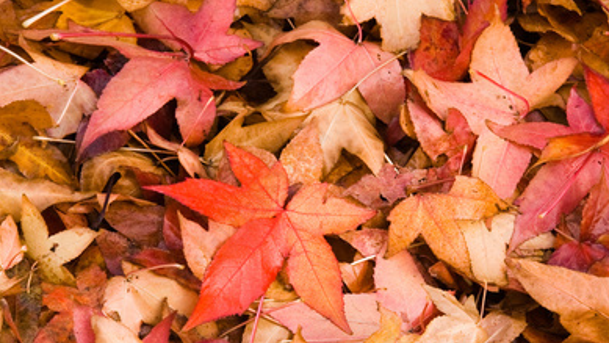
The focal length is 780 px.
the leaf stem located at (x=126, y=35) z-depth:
41.3 centimetres
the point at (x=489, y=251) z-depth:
41.4 centimetres
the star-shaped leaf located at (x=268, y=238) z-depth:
39.0 centimetres
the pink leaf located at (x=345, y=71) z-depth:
42.8 centimetres
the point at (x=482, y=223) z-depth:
41.6 centimetres
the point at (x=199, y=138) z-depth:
42.8 centimetres
